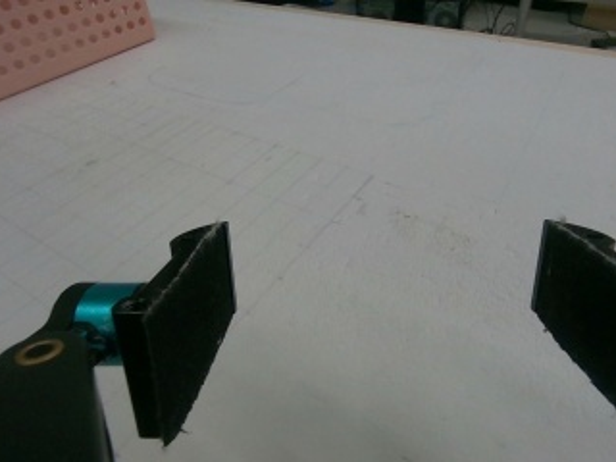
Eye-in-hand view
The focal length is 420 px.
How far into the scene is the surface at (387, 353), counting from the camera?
~6.9 in.
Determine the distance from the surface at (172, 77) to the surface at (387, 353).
~13.8 in.
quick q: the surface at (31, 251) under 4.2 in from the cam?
No.
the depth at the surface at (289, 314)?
~7.7 in.
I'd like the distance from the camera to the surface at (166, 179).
~11.2 in.
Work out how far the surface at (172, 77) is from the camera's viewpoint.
~16.2 in.
